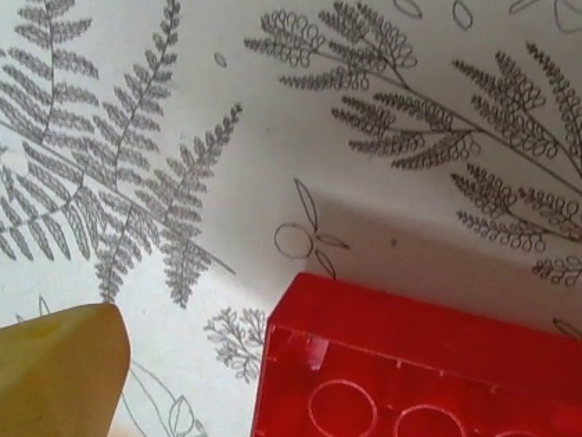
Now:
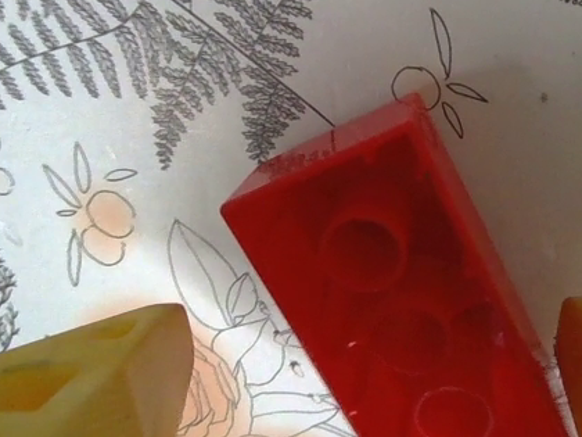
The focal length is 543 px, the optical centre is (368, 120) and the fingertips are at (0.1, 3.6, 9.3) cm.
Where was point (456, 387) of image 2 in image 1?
out of view
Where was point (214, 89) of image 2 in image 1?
[140, 249]
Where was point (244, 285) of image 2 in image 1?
[182, 406]
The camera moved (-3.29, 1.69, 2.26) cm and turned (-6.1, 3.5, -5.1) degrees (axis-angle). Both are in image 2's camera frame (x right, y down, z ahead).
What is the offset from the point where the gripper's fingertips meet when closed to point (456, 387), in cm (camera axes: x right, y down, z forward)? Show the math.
Match in image 1: out of view, so can't triangulate
Estimated depth ≈ 8.1 cm
Right of the camera = (x - centre x) · depth / focal length = (456 - 368) · 8.1 / 543 = 1.3 cm
Down from the camera = (y - centre y) · depth / focal length = (387 - 120) · 8.1 / 543 = 4.0 cm
From the fingertips = (right, down, depth) - fingertips = (1.3, 4.0, 8.1) - (0.1, 3.6, 9.3) = (1.2, 0.4, -1.2) cm
Would closing now pinch that exact spot? yes
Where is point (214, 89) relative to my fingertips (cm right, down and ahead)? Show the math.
Match in image 1: (140, 249)
Lens distortion: small
Without the rotation = (140, 249) rotated by (6.1, -3.5, 5.1) degrees = (96, 170)
Disparity in x = 96 - 214 = -118 px
Pixels from centre = 96 - 368 = -272 px
Depth = (focal length · move right - pixels from centre · move ahead) / disparity = (543 · (-3.29) - (-272) · 2.26) / (-118) = (-1786.47 - (-614.72)) / (-118) = -1171.75 / (-118) = 9.9 cm
Right of the camera = (x - centre x) · depth / focal length = (214 - 368) · 9.9 / 543 = -2.8 cm
Down from the camera = (y - centre y) · depth / focal length = (89 - 120) · 9.9 / 543 = -0.6 cm
From the fingertips = (right, down, depth) - fingertips = (-2.8, -0.6, 9.9) - (0.1, 3.6, 9.3) = (-2.9, -4.2, 0.6) cm
Would closing now pinch that exact spot? no
